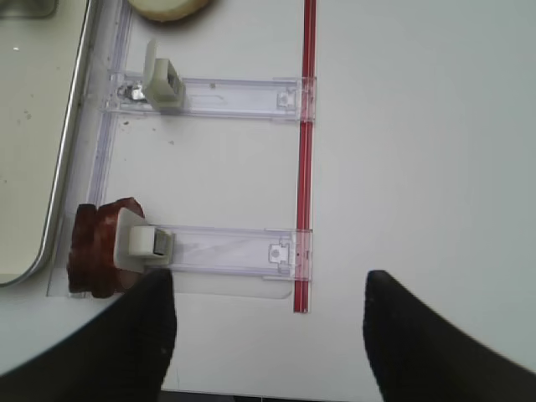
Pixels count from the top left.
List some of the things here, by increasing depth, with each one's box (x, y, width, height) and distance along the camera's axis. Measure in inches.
brown sausage piece: [67, 198, 77, 100]; 10.0 in
red strip: [294, 0, 23, 313]; 11.8 in
clear plastic slicer guide: [48, 39, 268, 257]; 12.1 in
metal tray: [0, 0, 100, 286]; 13.9 in

